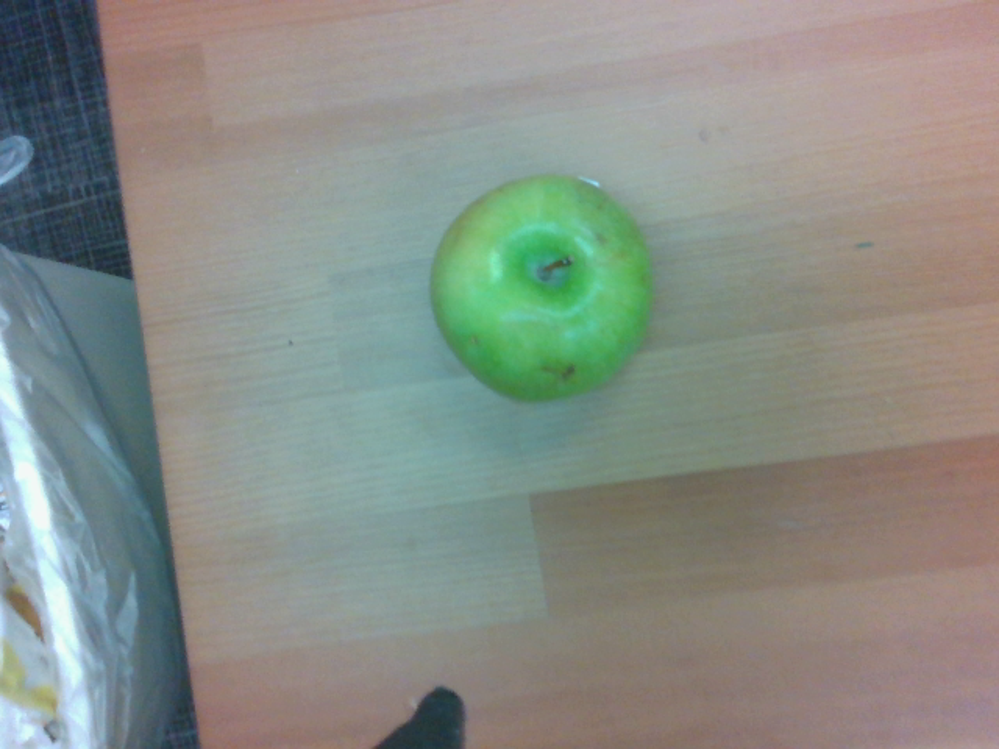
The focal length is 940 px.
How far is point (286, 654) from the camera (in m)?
0.318
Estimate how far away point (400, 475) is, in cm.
31.7
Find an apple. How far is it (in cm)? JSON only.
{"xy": [542, 287], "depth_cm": 26.7}
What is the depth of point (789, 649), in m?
0.310
